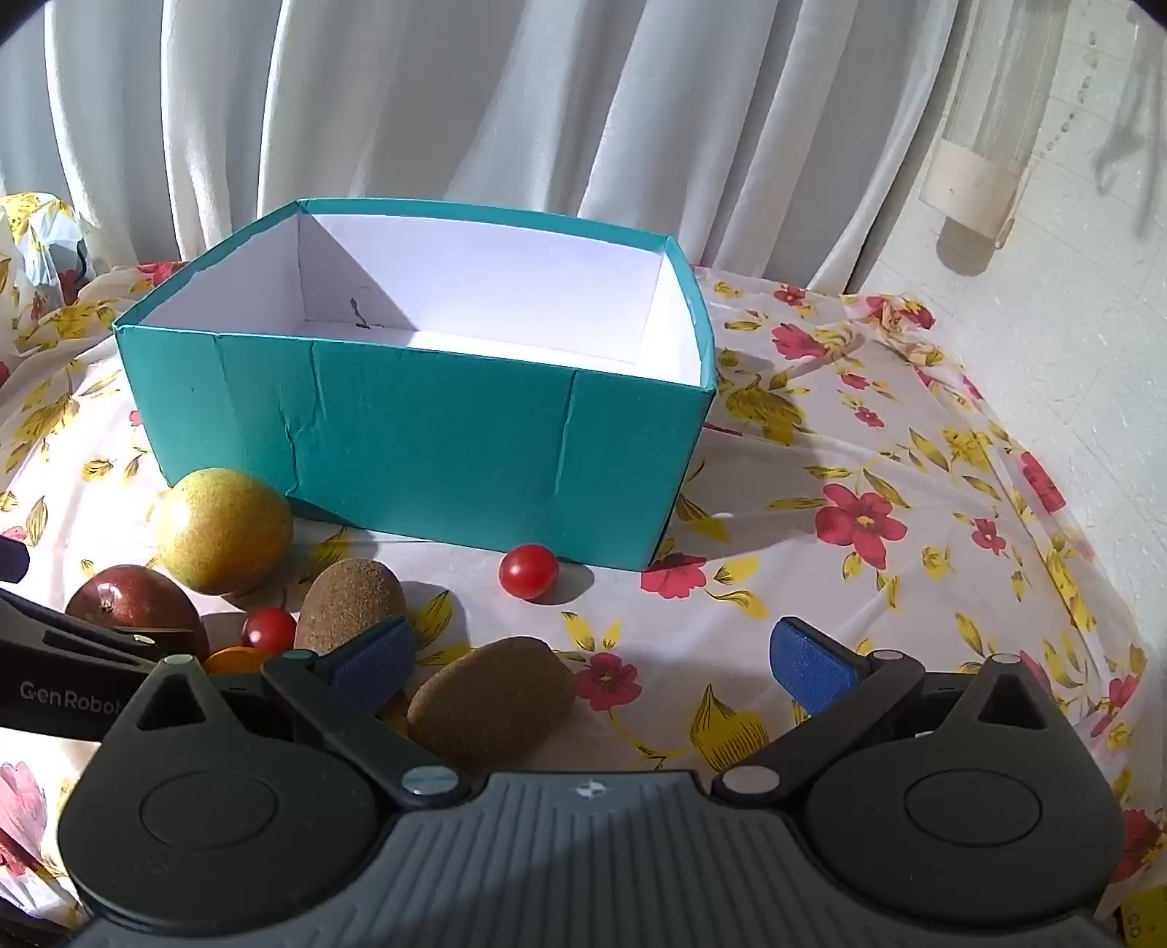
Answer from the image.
<question>Wider than 45 millimeters? I mean the cherry tomato at (529,571). (yes/no)</question>
<answer>no</answer>
<question>Of the cherry tomato at (529,571) and the yellow pear at (220,524), which has the smaller depth?</question>
<answer>the yellow pear</answer>
<question>ok so the flowered cloth at (857,491) and the red apple at (164,607), which one is further away from the camera in this shot</question>
<answer>the flowered cloth</answer>
<question>Tell me the distance between the red apple at (164,607) and the flowered cloth at (857,491).</question>
<answer>about 405 millimeters</answer>
